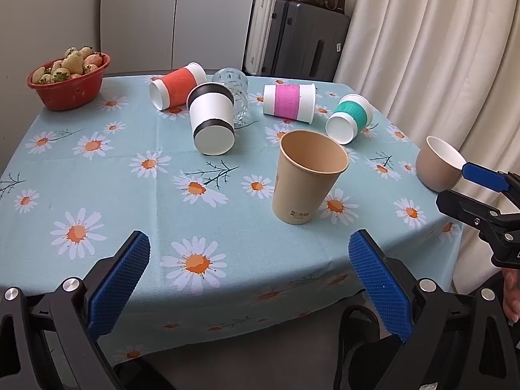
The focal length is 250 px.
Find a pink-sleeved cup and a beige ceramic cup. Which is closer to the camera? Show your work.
Pink-sleeved cup: pixel (289, 103), depth ≈ 42.6 cm
Beige ceramic cup: pixel (438, 163), depth ≈ 33.0 cm
Depths: 33.0 < 42.6
Answer: beige ceramic cup
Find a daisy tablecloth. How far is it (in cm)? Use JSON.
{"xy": [121, 201], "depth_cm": 25.6}
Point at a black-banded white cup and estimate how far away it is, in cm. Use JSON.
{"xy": [210, 124], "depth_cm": 31.0}
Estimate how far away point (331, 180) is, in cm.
22.3
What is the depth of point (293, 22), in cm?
112.7
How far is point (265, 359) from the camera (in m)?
0.460
